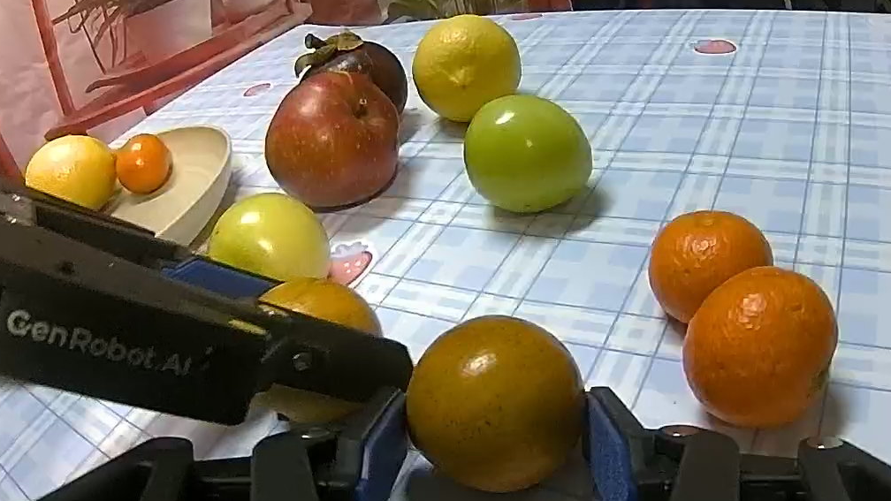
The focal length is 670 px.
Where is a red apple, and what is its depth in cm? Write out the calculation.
Pixel: (331, 141)
Endpoints: (332, 71), (332, 208)
Size in the image = 208 - 71 = 137 px
Physical size ≈ 6.2 cm
Depth = focal length × physical size / size in the image = 670 × 6.2 / 137 = 30.3 cm
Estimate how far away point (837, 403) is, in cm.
16.1
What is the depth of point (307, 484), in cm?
8.2
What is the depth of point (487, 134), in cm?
25.2
